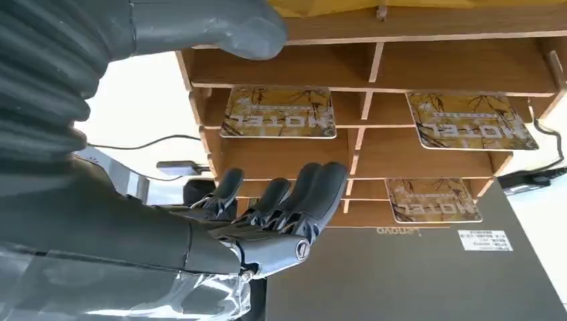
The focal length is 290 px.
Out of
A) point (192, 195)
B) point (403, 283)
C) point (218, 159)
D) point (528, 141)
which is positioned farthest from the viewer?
point (192, 195)

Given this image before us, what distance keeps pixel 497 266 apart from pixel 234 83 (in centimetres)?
41.4

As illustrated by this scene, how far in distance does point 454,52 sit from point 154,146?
42.7 centimetres

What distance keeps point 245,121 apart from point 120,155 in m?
0.452

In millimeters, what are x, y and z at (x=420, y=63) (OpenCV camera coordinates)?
(79, -57, 165)

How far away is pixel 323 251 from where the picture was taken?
1.263 feet

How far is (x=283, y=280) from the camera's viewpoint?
0.362 m

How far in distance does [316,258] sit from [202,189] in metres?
0.352

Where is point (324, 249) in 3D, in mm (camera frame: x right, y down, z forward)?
(54, 117, 387)

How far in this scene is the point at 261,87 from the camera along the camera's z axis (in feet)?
0.518

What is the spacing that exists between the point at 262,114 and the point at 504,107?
0.127 m

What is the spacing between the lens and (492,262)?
14.83 inches

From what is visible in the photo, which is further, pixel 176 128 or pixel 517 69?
pixel 176 128

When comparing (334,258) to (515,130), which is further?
(334,258)

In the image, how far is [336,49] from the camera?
0.171 metres

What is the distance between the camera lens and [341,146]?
225 mm

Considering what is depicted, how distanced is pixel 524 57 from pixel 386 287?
0.950 ft

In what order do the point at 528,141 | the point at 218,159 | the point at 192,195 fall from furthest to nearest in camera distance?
the point at 192,195 > the point at 218,159 > the point at 528,141

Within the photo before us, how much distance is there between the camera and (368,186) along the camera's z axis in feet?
0.756

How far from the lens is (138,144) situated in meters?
0.452

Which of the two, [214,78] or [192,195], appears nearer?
[214,78]

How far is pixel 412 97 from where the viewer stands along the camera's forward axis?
0.156m

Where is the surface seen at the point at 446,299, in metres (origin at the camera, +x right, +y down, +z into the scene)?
(0.198, 0.167, 0.349)
